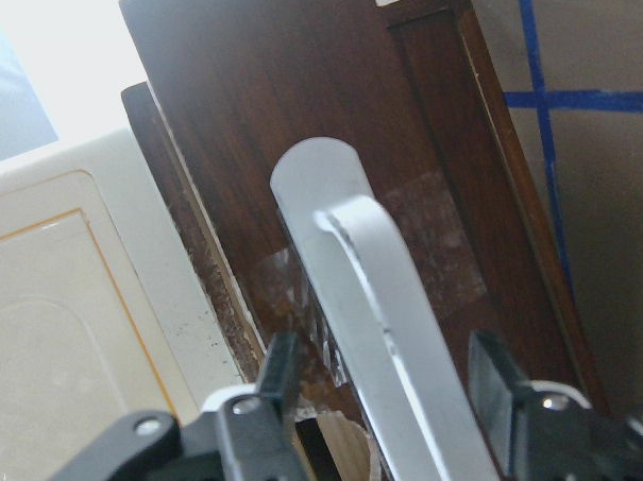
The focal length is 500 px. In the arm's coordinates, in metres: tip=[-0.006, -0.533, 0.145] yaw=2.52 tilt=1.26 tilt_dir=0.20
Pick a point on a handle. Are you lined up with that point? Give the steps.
Handle: at (366, 289)
Spot straight below the gripper: (384, 345)
Offset right in the image ≈ -0.002 m
Offset up in the image ≈ 0.039 m
Image right, in the arm's axes = (cos(yaw), sin(yaw)) = (cos(2.52), sin(2.52)) = (-0.813, 0.582)
Image up, in the arm's axes = (-sin(yaw), cos(yaw)) = (-0.582, -0.813)
Move = offset right * image right + offset up * image up = -0.002 * (-0.813, 0.582) + 0.039 * (-0.582, -0.813) = (-0.021, -0.033) m
New position = tip + move = (-0.006, -0.533) + (-0.021, -0.033) = (-0.027, -0.566) m
Length of the move = sqrt((-0.021)^2 + (-0.033)^2) = 0.039 m
Lined up (within 0.02 m)? 0.039 >= 0.02, so no
